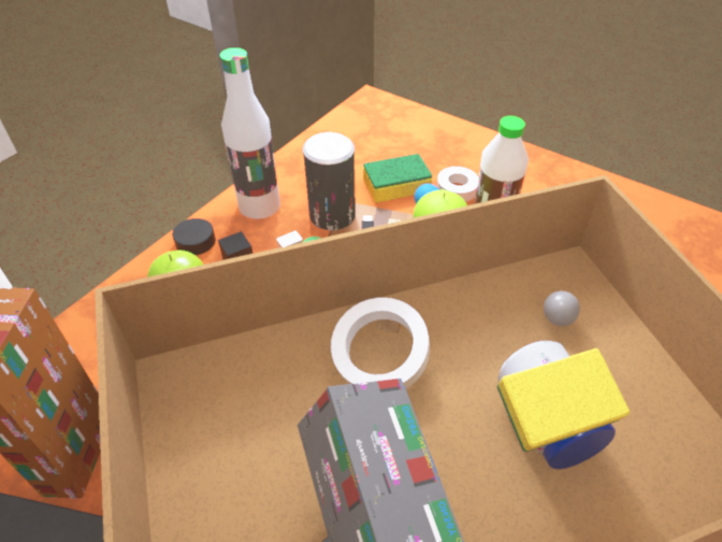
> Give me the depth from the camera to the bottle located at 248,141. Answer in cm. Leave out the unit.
76.0
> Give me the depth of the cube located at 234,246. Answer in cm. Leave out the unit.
76.8
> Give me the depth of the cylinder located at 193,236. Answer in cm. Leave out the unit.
79.9
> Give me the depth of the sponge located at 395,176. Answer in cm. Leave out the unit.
86.7
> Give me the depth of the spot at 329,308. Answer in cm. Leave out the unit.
73.0
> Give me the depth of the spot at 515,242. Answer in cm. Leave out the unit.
75.5
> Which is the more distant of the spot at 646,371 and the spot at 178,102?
spot at 178,102
